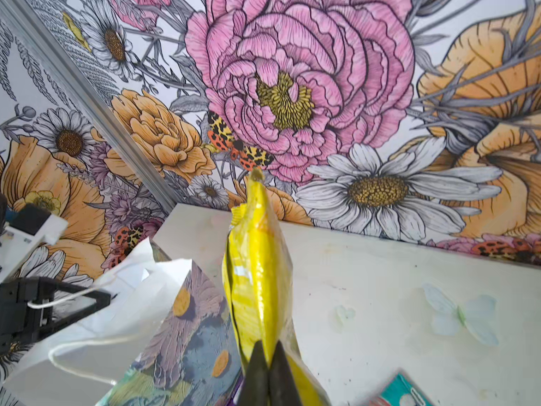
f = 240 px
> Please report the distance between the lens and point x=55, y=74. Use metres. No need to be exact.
0.52
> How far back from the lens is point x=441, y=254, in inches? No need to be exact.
19
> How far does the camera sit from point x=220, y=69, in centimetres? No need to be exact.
40
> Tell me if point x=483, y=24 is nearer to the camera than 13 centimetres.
no
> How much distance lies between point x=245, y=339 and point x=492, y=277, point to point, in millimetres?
532
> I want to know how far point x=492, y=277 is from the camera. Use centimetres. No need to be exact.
42
